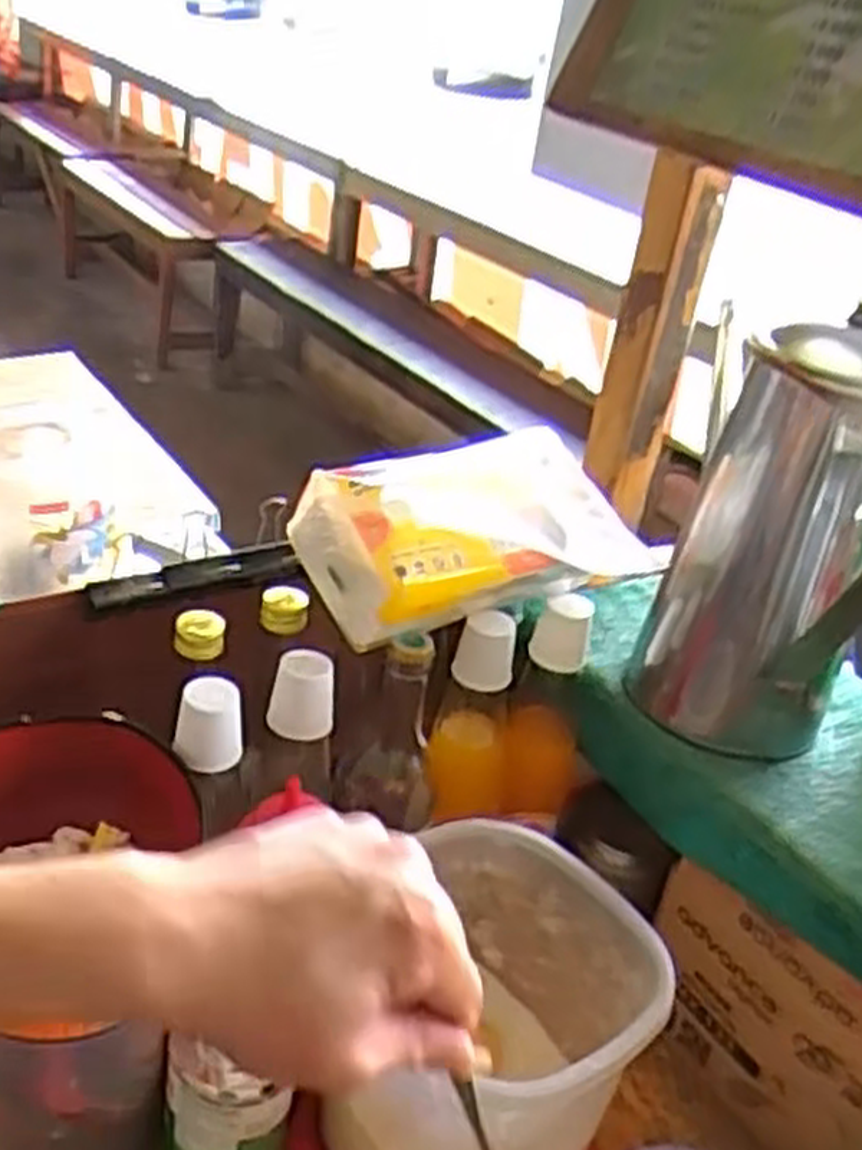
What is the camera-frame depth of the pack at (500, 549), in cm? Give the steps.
Edges: (288, 524), (666, 554)
Physical size across the line of sight ≈ 23.6 cm
Size in the image = √((666 - 288)² + (554 - 524)²) = 379 px
Focal length ≈ 1140 px
Depth = focal length × physical size / size in the image = 1140 × 23.6 / 379 = 71.0 cm
